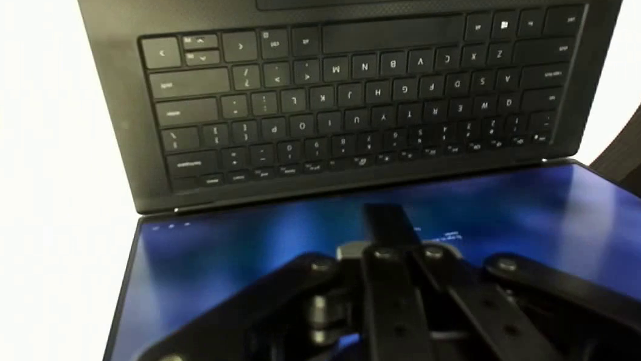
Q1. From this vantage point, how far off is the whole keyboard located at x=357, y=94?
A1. 11.7 in from the camera.

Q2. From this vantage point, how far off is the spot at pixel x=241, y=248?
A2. 10.9 in from the camera.

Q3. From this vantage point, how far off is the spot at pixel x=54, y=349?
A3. 13.8 in from the camera.

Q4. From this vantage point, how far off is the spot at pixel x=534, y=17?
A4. 12.0 in from the camera.

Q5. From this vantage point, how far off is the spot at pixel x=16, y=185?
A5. 11.0 in from the camera.

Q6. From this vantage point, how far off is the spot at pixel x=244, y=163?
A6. 11.8 in from the camera.

